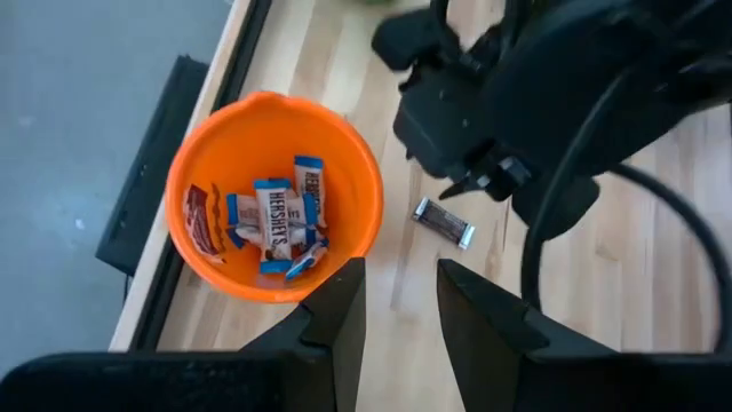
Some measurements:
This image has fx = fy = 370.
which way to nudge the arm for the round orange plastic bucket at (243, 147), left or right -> Left.
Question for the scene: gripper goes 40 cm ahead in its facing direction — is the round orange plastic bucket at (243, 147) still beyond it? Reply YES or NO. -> NO.
